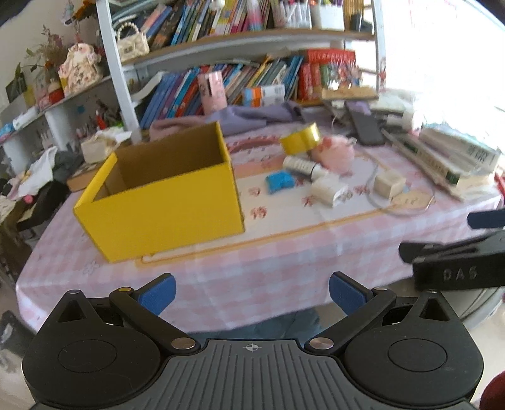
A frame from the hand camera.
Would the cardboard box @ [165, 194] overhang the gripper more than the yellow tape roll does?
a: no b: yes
b

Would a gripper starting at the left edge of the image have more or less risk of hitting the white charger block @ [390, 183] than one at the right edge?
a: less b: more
a

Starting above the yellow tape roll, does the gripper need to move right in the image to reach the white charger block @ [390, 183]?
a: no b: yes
b

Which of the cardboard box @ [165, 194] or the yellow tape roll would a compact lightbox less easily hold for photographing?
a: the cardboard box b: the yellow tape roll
a

